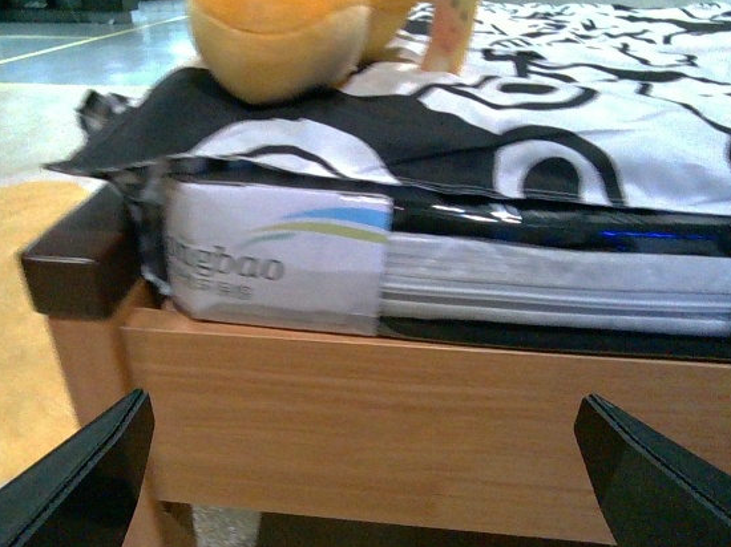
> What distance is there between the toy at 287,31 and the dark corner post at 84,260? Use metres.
roughly 0.149 metres
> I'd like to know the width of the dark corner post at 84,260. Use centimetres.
I'd put it at 6.2 centimetres.
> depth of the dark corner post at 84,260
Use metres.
Somewhere near 0.251 metres.
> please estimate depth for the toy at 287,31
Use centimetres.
About 25.9 centimetres.
